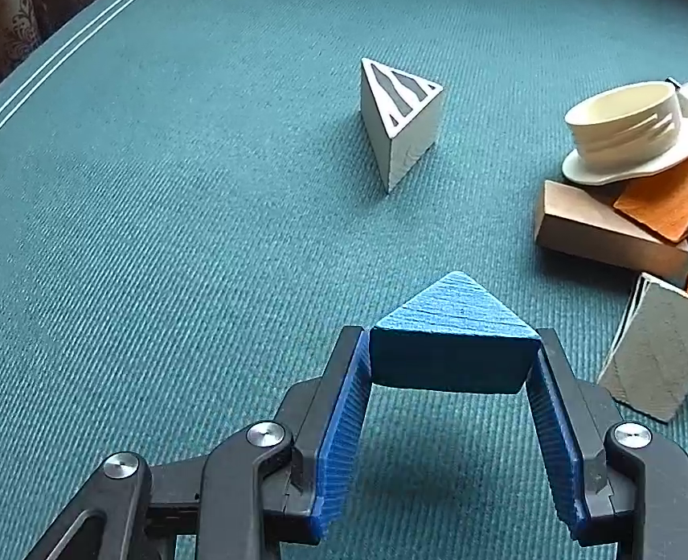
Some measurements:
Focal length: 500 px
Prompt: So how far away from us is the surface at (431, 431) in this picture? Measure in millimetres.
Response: roughly 142mm

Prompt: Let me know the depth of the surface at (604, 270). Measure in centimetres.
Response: roughly 16.9cm

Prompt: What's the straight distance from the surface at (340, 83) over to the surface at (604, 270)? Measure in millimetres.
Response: roughly 159mm

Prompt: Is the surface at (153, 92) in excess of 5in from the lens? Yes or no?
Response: yes

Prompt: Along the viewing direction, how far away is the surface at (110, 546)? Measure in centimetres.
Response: roughly 5.9cm

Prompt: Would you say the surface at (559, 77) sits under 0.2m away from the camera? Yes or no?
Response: no

